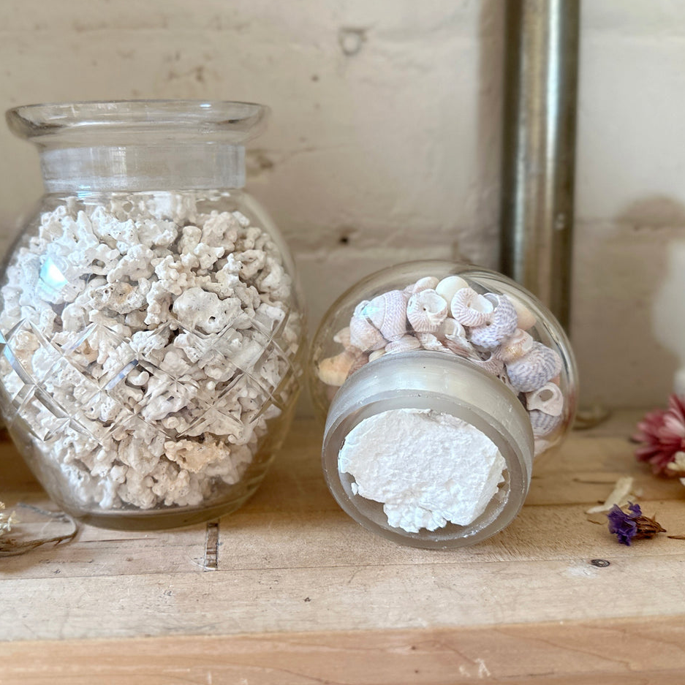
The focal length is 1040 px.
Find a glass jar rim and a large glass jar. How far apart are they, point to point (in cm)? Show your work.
Glass jar rim: pixel (137, 122), depth ≈ 42.6 cm
Large glass jar: pixel (145, 313), depth ≈ 41.5 cm
Gap in the image plane ≈ 7.9 cm
Depth gap = 42.6 - 41.5 = 1.1 cm
Total distance = √(gap in the image plane² + depth gap²) = √(7.9² + 1.1²) = 8.0 cm
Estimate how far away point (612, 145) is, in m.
0.58
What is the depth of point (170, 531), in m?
0.45
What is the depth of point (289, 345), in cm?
45.3
